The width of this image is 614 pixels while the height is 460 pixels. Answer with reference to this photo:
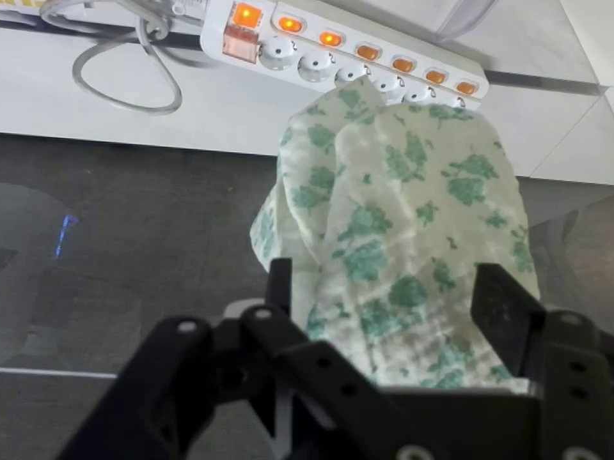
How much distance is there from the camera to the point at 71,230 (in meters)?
0.582

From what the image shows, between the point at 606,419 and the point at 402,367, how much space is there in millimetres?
85

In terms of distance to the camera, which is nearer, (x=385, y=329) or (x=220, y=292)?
(x=385, y=329)

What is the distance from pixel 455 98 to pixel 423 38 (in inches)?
3.00

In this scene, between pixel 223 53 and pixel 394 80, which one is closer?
pixel 223 53

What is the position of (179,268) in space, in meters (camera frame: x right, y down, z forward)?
(-0.161, 0.049, 0.591)

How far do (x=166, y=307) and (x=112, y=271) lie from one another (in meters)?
0.081

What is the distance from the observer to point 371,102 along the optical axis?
25.1 centimetres

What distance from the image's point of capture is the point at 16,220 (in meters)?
0.574

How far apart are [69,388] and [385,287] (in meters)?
0.476

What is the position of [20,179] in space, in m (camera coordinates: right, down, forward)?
(-0.365, -0.065, 0.593)

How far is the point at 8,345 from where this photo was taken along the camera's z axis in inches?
20.25

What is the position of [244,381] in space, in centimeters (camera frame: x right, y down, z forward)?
(-1.6, 3.8, 11.7)

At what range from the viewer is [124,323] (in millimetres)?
548

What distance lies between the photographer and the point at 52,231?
0.577 m

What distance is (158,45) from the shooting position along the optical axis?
1.633ft

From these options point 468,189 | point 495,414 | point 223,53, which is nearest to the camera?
point 495,414

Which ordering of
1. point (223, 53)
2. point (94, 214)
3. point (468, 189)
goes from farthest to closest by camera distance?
point (94, 214)
point (223, 53)
point (468, 189)

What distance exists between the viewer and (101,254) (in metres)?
0.577

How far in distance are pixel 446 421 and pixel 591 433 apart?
0.023 meters

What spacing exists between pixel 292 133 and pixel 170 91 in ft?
1.209

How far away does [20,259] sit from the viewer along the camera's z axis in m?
0.557

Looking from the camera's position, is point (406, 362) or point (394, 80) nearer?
point (406, 362)
